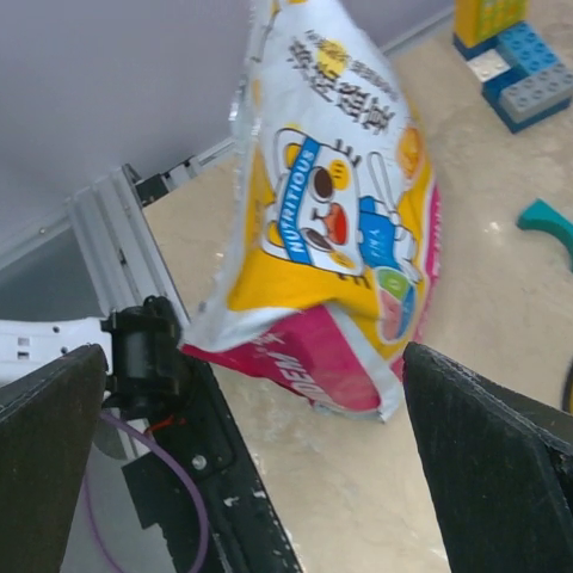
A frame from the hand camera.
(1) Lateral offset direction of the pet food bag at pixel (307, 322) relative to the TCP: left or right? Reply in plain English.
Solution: For the pet food bag, it's right.
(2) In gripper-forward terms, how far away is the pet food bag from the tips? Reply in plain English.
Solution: Estimated 12.9cm.
